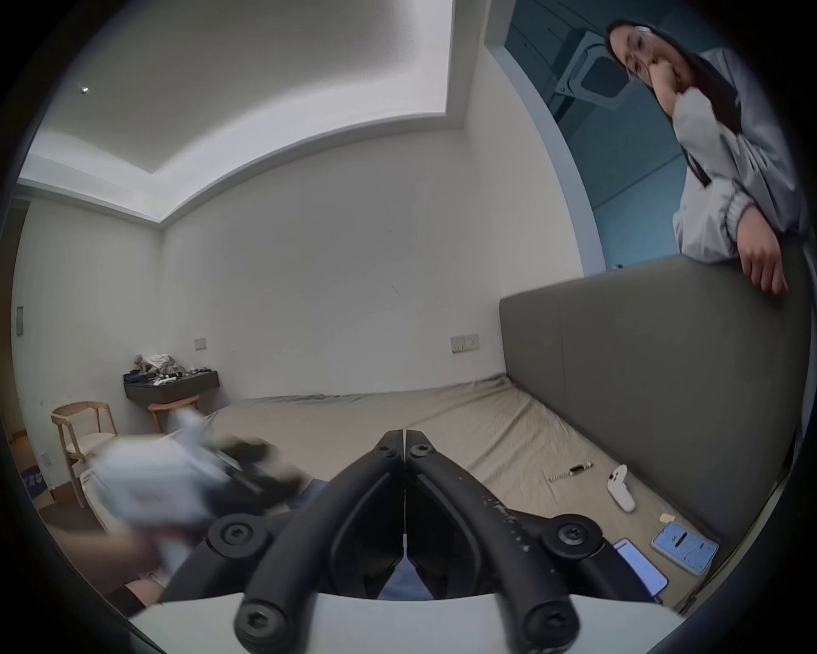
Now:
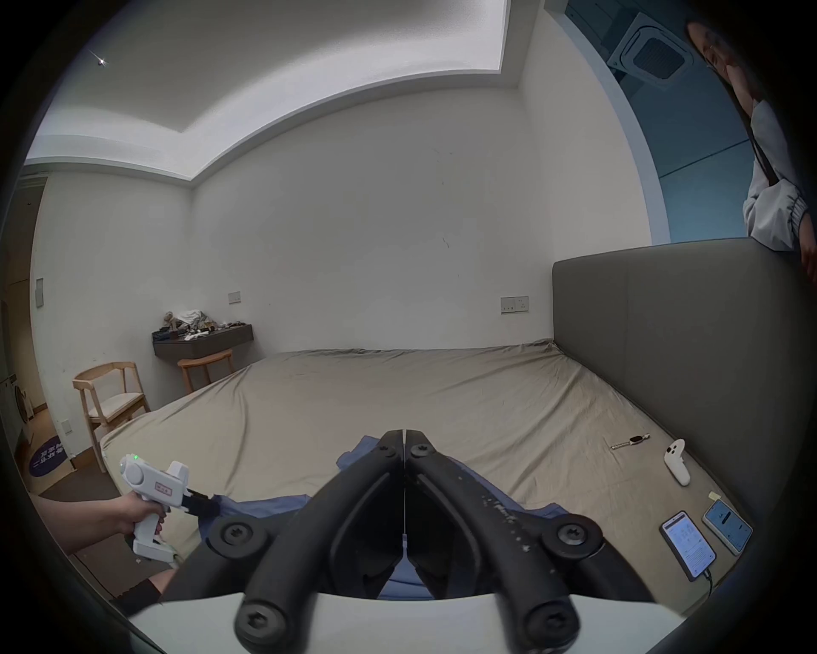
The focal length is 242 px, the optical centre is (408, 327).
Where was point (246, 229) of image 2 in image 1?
[210, 276]
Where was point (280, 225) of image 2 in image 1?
[241, 274]
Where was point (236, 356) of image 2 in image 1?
[203, 402]
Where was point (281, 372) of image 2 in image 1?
[245, 419]
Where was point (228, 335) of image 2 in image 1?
[195, 381]
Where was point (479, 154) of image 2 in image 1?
[425, 200]
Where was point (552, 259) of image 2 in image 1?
[498, 296]
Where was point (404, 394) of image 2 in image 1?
[354, 438]
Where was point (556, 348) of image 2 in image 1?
[509, 381]
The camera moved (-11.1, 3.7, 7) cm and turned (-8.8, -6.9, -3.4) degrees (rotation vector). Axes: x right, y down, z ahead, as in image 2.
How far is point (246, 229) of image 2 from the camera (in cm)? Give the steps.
Match in image 1: (210, 276)
Lens distortion: too large to triangulate
Depth by eye ≈ 162.7 cm
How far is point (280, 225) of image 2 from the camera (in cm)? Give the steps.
Match in image 1: (241, 274)
Lens distortion: too large to triangulate
Depth by eye ≈ 156.0 cm
